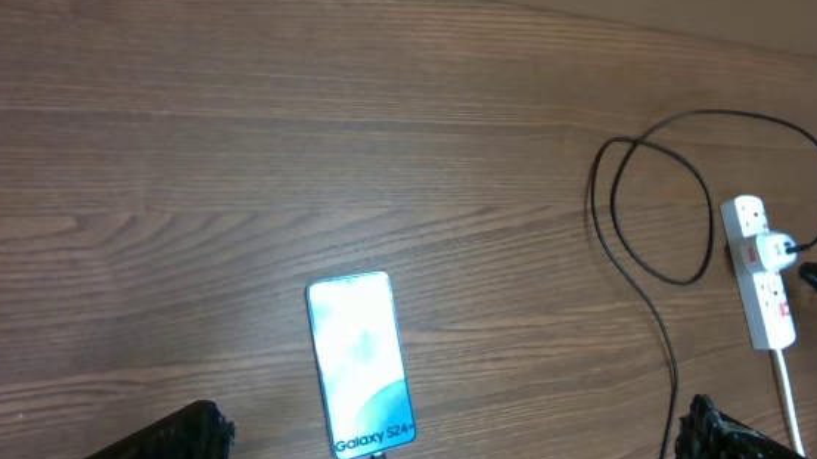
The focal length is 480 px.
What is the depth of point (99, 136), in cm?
38.8
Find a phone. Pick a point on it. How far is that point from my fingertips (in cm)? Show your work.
Where the fingertips would meet: at (455, 428), depth: about 9.5 cm
Phone: at (356, 332), depth: about 43.1 cm
Forward = object depth - fingertip depth = 43.1 - 9.5 = 33.6 cm
Right of the fingertips: about -9.2 cm
Down from the fingertips: about 3.2 cm
Distance = sqrt(forward^2 + right^2 + down^2) = sqrt(33.6^2 + (-9.2)^2 + 3.2^2) = 35.0 cm
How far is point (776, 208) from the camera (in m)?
0.708
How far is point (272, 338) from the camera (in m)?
0.410
